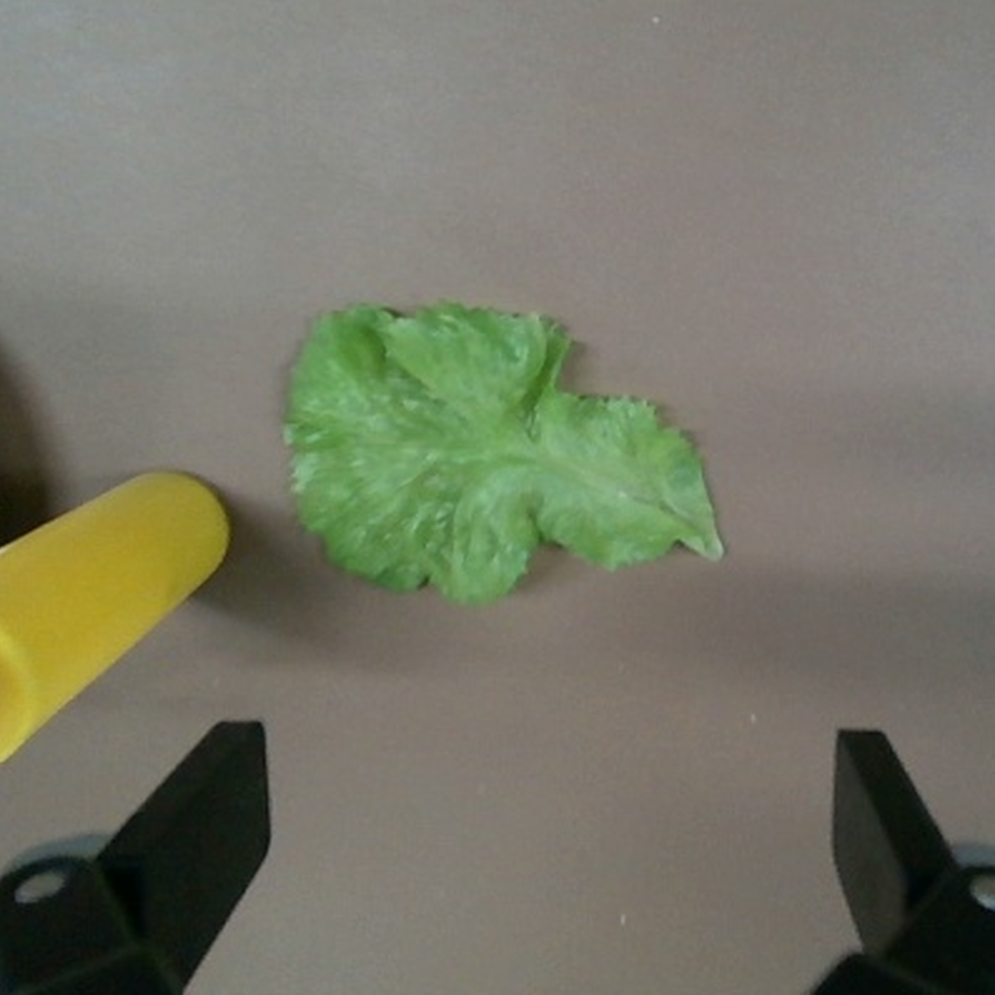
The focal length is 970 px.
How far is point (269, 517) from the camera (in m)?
0.38
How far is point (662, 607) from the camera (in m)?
0.38
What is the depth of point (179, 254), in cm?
35.7
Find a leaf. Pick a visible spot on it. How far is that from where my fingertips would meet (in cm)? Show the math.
Where the fingertips would meet: pixel (559, 750), depth: about 16.4 cm
Leaf: pixel (487, 449), depth: about 35.5 cm
Ahead = object depth - fingertip depth = 35.5 - 16.4 = 19.1 cm
Right of the fingertips: about -3.9 cm
Down from the fingertips: about -4.1 cm
Total distance = sqrt(ahead^2 + right^2 + down^2) = sqrt(19.1^2 + (-3.9)^2 + (-4.1)^2) = 19.9 cm
